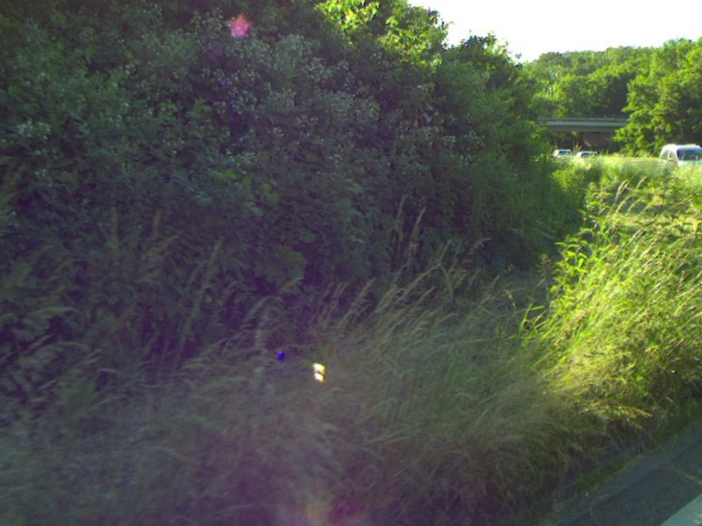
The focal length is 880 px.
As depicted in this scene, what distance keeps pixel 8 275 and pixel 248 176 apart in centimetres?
312

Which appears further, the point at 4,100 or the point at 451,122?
the point at 451,122

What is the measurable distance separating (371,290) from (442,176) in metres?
2.66

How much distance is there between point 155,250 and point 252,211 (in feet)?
3.89

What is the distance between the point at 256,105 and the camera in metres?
9.03

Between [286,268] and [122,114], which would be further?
[122,114]

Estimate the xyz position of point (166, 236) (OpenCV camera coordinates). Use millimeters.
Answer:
(-1429, -187, 6754)

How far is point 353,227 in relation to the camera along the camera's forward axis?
8473 millimetres

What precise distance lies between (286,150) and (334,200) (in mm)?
1119

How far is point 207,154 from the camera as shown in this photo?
26.2 ft

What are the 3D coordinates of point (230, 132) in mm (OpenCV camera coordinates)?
(-1308, -1355, 9469)

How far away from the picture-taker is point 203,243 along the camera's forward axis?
702 centimetres

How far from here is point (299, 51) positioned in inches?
415

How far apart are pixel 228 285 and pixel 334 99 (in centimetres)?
443

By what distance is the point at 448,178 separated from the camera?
35.0 ft

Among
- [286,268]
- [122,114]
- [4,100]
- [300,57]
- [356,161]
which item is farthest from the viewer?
[300,57]

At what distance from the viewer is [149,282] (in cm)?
660

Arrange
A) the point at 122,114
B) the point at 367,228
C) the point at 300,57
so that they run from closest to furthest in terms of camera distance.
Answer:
the point at 122,114
the point at 367,228
the point at 300,57

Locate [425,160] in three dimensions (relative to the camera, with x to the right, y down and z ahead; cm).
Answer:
(90, -123, 1103)

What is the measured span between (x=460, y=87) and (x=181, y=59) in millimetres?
4796

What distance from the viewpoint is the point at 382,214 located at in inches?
386

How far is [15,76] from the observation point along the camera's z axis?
22.3 feet

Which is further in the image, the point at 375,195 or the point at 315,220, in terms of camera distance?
the point at 375,195
